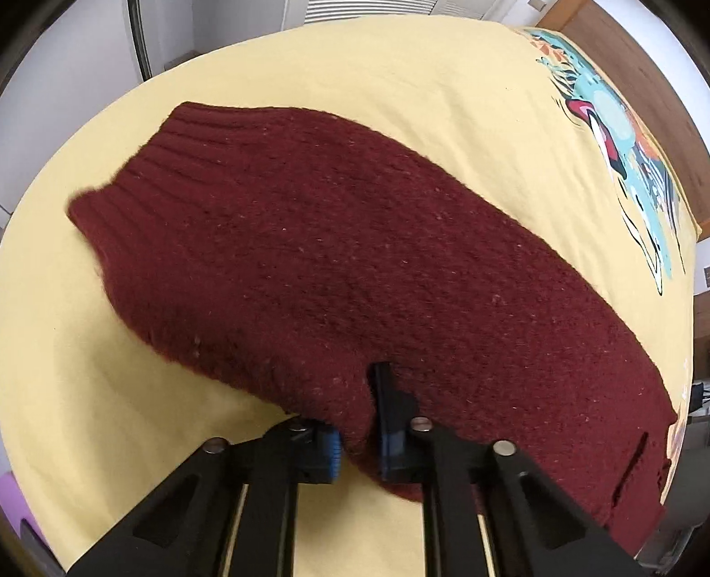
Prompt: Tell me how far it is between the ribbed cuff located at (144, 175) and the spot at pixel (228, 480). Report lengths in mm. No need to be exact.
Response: 182 mm

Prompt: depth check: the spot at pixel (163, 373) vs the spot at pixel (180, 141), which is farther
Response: The spot at pixel (180, 141) lies farther out.

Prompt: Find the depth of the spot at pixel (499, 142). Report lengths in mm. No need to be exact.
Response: The depth is 215 mm.

